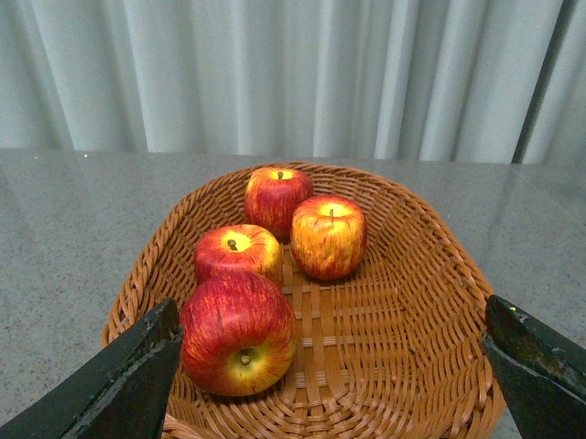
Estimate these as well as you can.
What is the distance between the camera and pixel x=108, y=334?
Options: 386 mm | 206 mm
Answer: 206 mm
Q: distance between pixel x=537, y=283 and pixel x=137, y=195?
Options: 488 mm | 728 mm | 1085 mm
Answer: 488 mm
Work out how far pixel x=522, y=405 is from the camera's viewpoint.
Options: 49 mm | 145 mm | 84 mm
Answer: 84 mm
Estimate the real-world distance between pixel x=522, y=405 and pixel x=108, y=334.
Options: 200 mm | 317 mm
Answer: 200 mm
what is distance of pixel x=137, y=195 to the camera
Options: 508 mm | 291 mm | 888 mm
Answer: 508 mm
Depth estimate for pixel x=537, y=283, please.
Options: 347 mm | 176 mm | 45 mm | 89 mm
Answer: 347 mm
